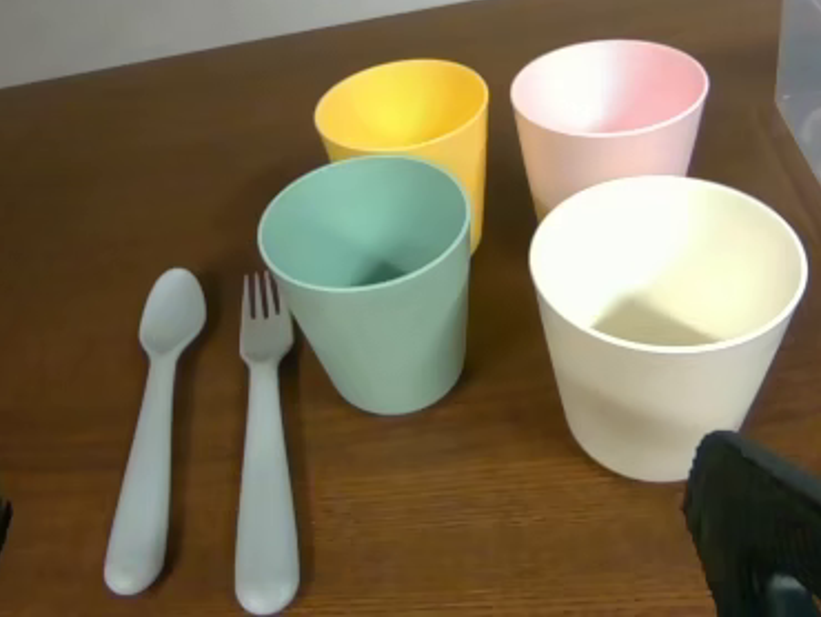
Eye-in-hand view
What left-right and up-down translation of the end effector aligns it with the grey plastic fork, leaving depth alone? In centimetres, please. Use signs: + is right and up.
(-2.8, -14.3)

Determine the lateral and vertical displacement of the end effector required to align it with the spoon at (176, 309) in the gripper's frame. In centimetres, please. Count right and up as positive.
(-8.8, -12.6)

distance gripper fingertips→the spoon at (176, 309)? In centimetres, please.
27.7

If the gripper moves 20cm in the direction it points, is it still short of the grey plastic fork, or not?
No

